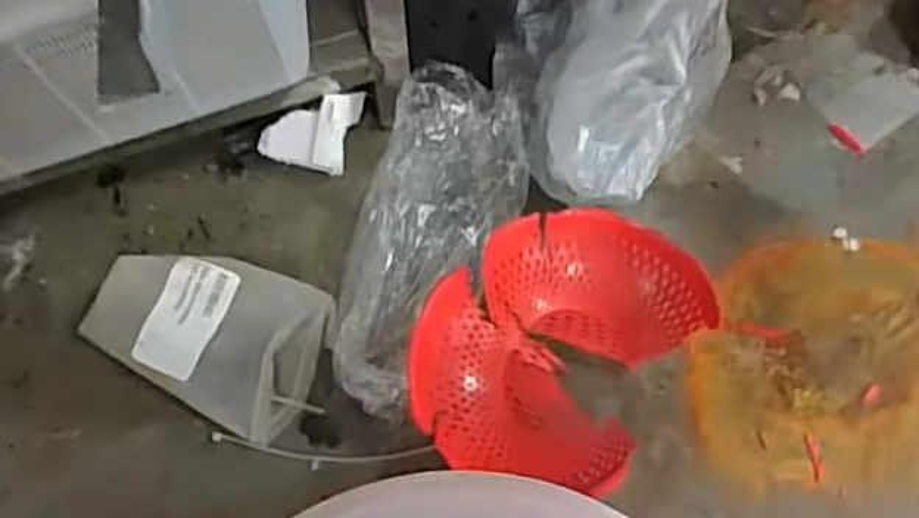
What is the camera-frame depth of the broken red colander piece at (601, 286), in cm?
66.5
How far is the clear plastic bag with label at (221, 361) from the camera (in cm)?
66.2
